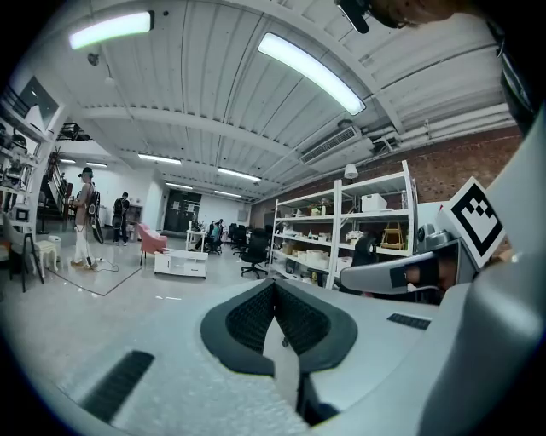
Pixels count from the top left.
the spot at pixel <339, 159> camera depth	2.20 m
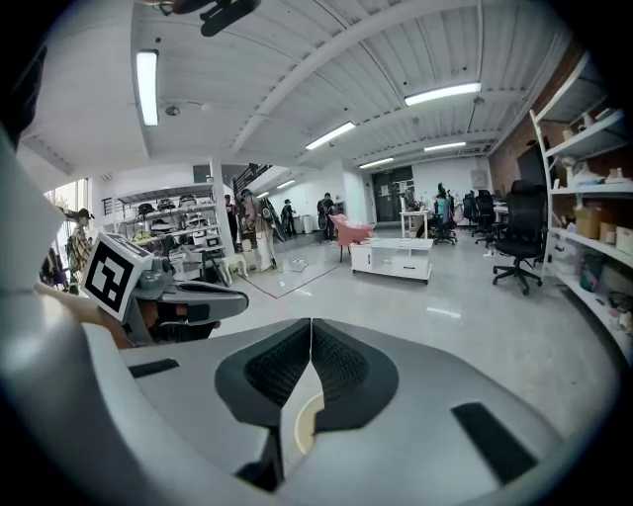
the spot at pixel <219, 253> camera depth	3.04 m
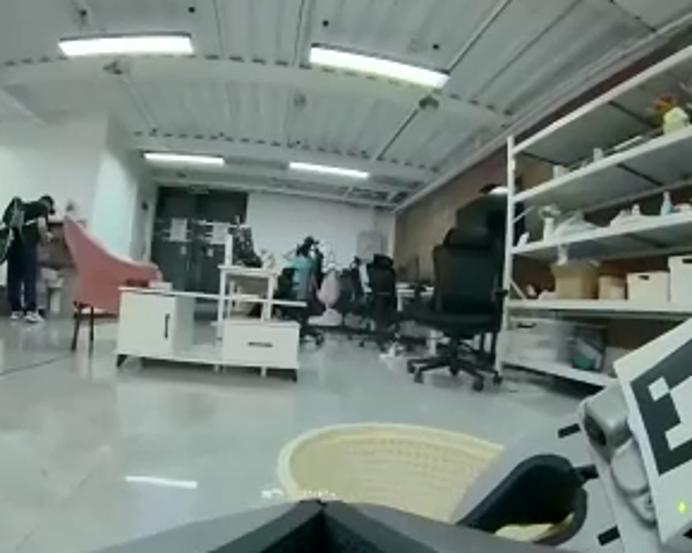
the spot at pixel <149, 240> camera depth	5.21 m
